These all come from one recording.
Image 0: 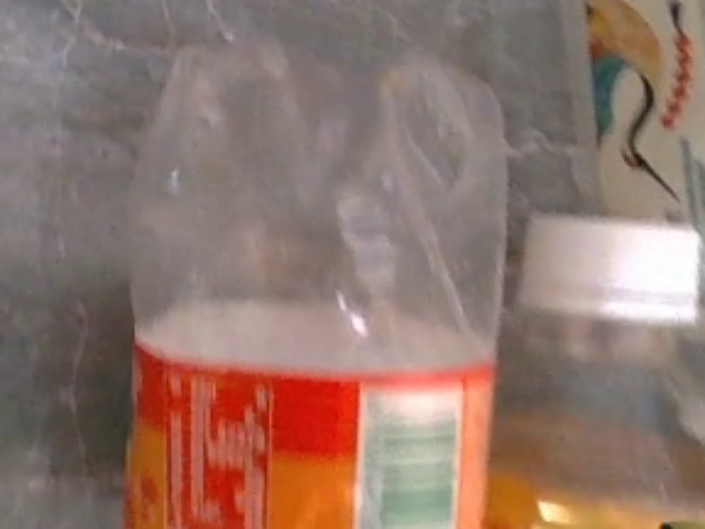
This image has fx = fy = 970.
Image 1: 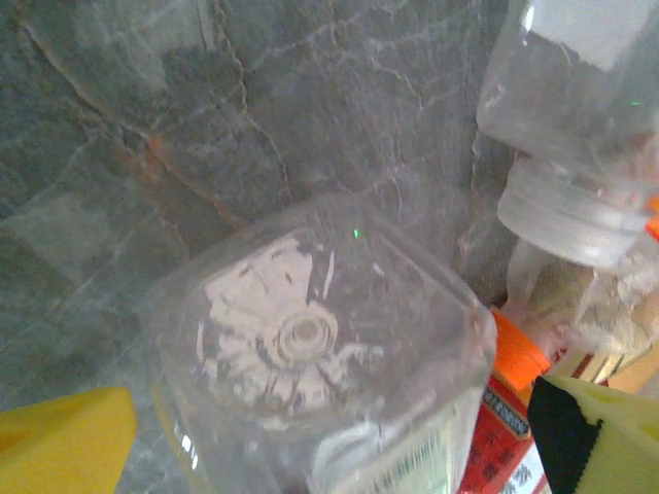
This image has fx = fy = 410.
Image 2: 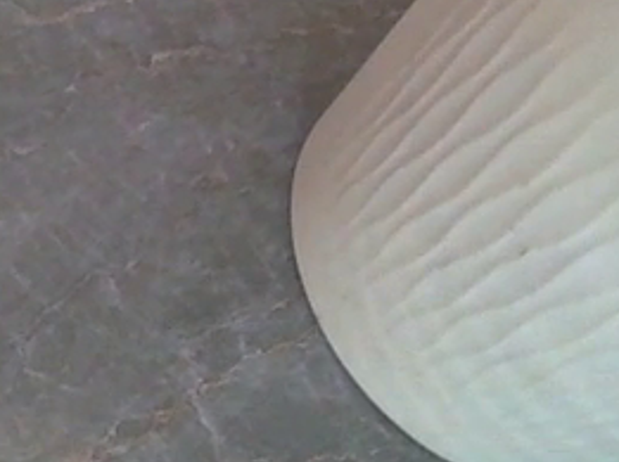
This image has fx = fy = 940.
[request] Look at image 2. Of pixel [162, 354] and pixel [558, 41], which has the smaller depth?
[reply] Pixel [558, 41] is closer.
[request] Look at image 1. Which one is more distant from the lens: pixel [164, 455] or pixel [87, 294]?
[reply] The farther one is pixel [164, 455].
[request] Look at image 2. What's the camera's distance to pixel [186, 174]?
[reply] The camera is 43.4 cm from pixel [186, 174].
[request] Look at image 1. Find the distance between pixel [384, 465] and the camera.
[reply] Roughly 6.5 cm from the viewpoint.
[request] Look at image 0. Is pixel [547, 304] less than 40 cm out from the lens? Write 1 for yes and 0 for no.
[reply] 1
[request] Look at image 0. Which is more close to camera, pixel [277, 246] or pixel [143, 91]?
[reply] Pretty sure it's pixel [277, 246].
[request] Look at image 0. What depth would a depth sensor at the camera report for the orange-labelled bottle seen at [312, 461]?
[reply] That's 13.5 cm.
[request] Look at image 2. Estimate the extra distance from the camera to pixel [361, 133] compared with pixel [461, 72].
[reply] Roughly 6.2 cm.
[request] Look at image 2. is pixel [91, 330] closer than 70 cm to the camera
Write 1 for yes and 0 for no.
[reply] 1
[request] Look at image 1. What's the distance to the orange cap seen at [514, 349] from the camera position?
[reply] That's 15.5 cm.
